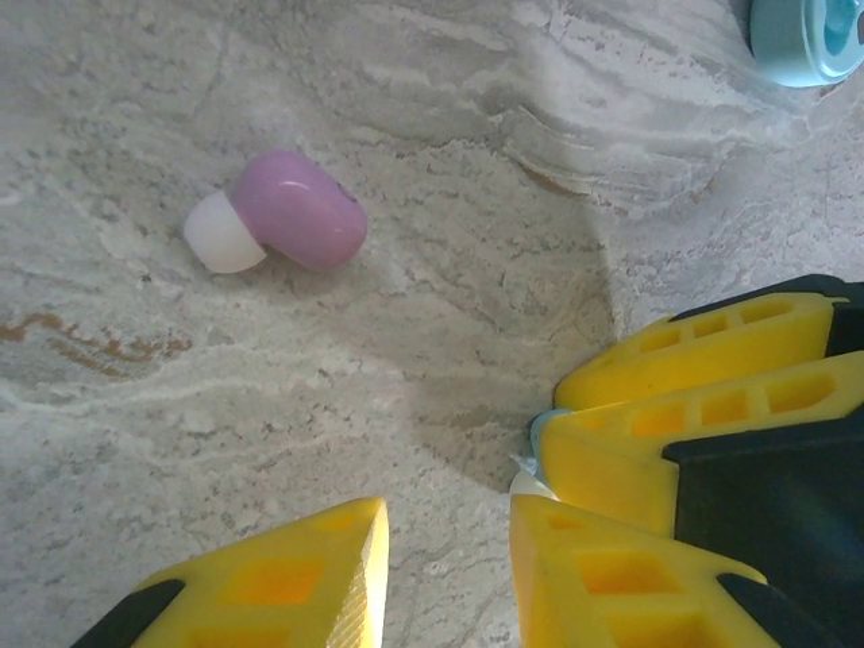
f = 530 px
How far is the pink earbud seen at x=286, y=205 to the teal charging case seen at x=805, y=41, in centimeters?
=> approximately 14.4 centimeters
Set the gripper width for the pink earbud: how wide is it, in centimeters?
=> approximately 2.2 centimeters
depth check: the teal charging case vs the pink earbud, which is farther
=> the teal charging case
